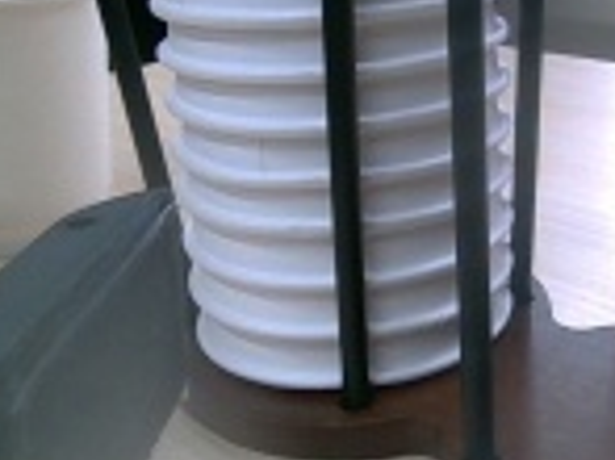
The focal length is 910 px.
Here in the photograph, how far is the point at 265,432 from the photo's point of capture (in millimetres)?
221

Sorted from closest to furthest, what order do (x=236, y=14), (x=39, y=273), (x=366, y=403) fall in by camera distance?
(x=39, y=273) → (x=236, y=14) → (x=366, y=403)

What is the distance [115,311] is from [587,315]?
0.678ft

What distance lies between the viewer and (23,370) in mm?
74

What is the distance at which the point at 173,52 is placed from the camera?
209 mm

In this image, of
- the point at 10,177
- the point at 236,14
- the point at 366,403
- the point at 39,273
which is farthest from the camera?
the point at 10,177

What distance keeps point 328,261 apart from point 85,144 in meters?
0.169

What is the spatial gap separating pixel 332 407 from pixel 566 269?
0.114 metres

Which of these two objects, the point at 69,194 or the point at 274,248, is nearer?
the point at 274,248

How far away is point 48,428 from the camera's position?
76mm

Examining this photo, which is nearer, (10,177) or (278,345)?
(278,345)

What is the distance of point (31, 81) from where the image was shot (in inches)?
12.79

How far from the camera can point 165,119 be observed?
0.501 meters

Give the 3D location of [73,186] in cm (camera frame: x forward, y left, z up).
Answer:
(35.1, 8.3, 1.7)

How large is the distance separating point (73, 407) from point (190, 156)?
14.2 cm

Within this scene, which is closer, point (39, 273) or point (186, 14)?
point (39, 273)

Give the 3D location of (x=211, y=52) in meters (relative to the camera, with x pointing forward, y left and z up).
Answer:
(0.200, 0.020, 0.038)

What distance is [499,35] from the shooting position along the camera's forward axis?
0.205 m

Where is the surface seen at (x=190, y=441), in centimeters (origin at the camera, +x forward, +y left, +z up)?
(23.5, 2.7, -5.2)

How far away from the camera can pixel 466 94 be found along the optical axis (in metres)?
0.162

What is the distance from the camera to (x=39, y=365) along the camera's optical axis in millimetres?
75
